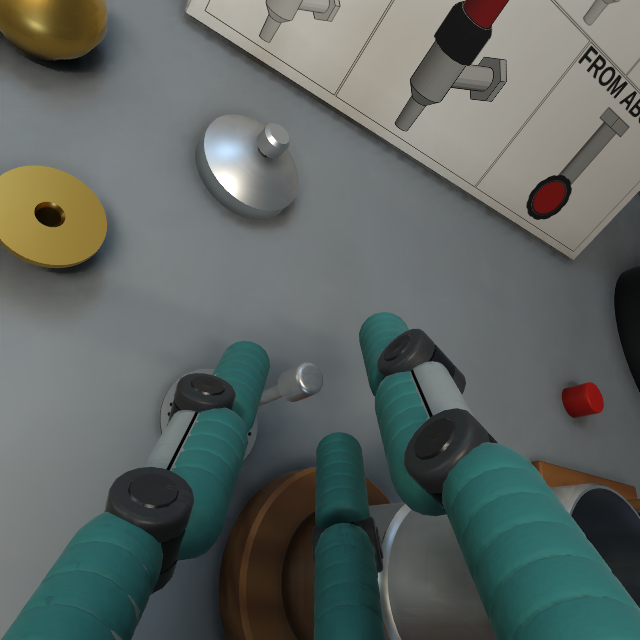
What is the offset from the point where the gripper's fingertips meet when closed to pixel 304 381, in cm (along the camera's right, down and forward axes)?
(-0.6, -0.4, 2.1)

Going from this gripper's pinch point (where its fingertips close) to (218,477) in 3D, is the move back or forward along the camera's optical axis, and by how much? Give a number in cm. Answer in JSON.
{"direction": "back", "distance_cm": 5.7}

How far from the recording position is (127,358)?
0.23m

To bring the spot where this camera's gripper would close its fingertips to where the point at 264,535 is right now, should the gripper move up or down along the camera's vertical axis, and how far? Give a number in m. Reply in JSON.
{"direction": "down", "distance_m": 0.066}

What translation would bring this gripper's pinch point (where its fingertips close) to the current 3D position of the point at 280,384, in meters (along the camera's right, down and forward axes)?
(-0.015, -0.002, 0.028)

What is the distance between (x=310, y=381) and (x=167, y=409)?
0.272 feet

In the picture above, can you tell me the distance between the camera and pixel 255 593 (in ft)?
0.70

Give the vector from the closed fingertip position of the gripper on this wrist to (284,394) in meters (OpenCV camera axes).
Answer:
(-0.014, 0.001, 0.028)

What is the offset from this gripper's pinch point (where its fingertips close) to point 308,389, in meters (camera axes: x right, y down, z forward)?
(-0.005, -0.001, 0.021)

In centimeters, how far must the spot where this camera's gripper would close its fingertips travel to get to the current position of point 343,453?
1.9

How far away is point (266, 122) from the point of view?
34.0cm

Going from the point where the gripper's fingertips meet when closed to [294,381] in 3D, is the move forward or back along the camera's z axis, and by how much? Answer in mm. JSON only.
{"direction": "forward", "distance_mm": 22}

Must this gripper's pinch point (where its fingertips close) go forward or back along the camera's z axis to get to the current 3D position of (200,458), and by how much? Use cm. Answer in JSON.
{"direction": "back", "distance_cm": 5.6}

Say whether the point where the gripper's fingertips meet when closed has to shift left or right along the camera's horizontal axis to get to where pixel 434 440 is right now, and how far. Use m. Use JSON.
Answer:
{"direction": "right", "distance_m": 0.019}

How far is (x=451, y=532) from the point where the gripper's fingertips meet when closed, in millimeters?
59

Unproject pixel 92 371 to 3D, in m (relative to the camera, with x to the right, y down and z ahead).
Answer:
(-0.096, 0.022, 0.224)

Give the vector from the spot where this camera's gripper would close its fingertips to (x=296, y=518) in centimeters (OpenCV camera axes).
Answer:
(-1.1, 6.3, 7.1)

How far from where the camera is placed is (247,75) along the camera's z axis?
13.53 inches
